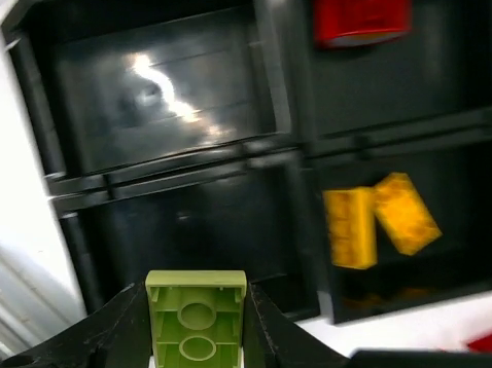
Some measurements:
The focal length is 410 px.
With a depth crop keeping only points closer than some threshold, which of the small lime green plastic brick at (197, 305) or the orange-yellow brick at (402, 213) could be kept while the other is removed?

The small lime green plastic brick.

To bring the camera into contact with one of the orange-yellow brick at (402, 213) or the small lime green plastic brick at (197, 305), which needs more travel?

The orange-yellow brick.

If the orange-yellow brick at (402, 213) slid sideways at a constant speed, which way, right or left, would get it out of the photo later?

Left.

